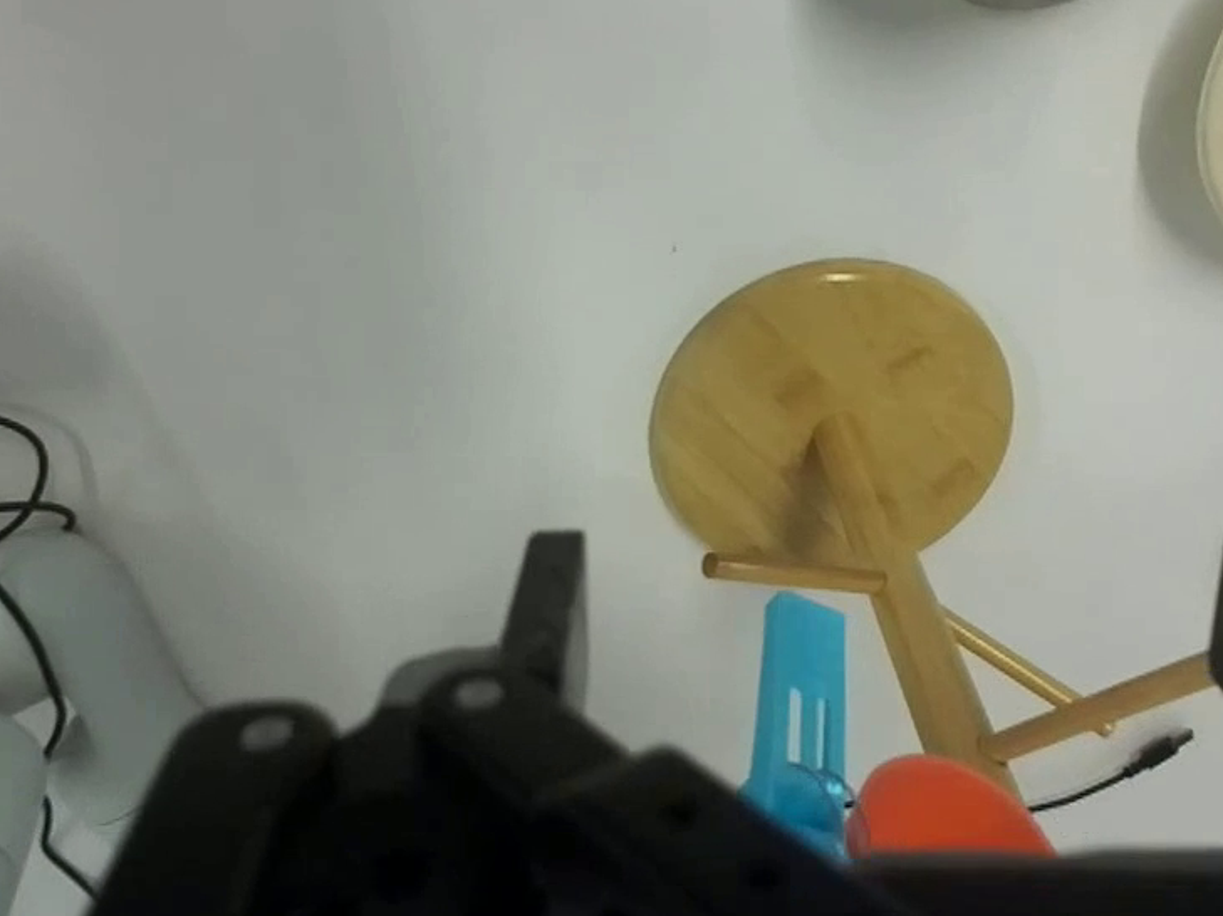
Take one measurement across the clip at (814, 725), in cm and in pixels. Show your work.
Real size ≈ 2.2 cm
Edge pixels: (757, 720), (845, 729)
Size in the image = sqrt((845 - 757)^2 + (729 - 720)^2) = 88 px
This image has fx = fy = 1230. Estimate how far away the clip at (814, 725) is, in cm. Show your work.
Distance = focal length * real size / size in the image = 1230 * 2.2 / 88 = 30.8 cm
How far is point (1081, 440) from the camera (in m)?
0.59
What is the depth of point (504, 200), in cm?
50.7
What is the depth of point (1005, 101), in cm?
50.4
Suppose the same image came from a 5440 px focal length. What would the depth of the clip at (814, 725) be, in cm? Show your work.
Distance = focal length * real size / size in the image = 5440 * 2.2 / 88 = 136.0 cm
